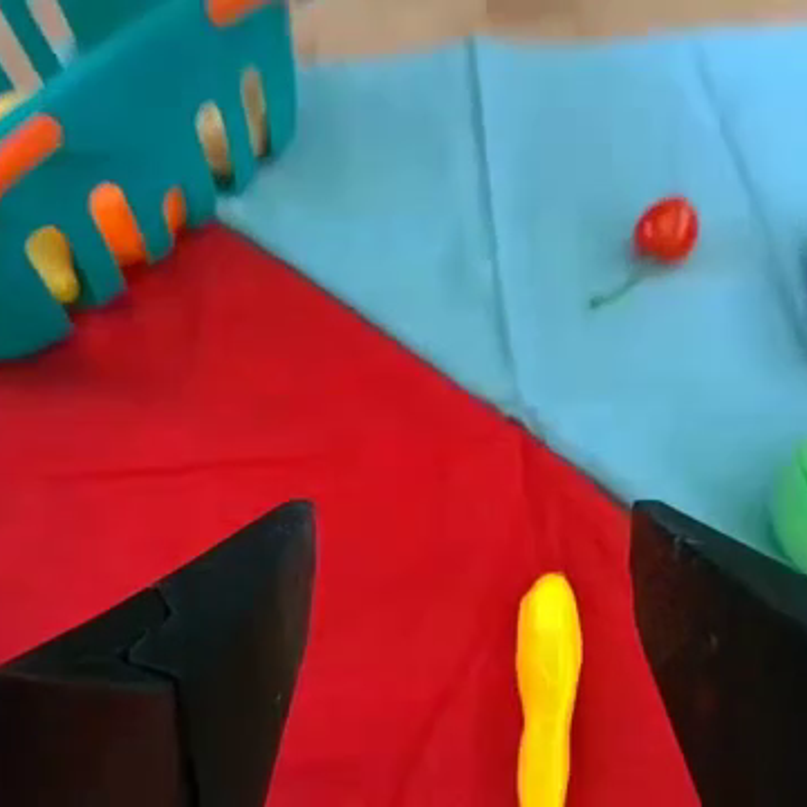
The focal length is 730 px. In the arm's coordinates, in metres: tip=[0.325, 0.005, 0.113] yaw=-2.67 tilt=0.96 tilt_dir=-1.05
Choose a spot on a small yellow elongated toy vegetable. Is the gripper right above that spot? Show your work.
Small yellow elongated toy vegetable: pixel (545, 687)
Going straight down, the gripper lands at: (468, 709)
Error right in the image ≈ 0.021 m
Error up in the image ≈ 0.003 m
Image right, in the arm's axes = (cos(yaw), sin(yaw)) = (cos(-2.67), sin(-2.67)) = (-0.891, -0.454)
Image up, in the arm's axes = (-sin(yaw), cos(yaw)) = (0.454, -0.891)
Move = error right × image right + error up × image up = 0.021 × (-0.891, -0.454) + 0.003 × (0.454, -0.891) = (-0.017, -0.012) m
New position = tip + move = (0.325, 0.005) + (-0.017, -0.012) = (0.308, -0.007) m
Length of the move = √((-0.017)² + (-0.012)²) = 0.021 m
Lined up (within 0.02 m)? 0.021 ≥ 0.02, so no
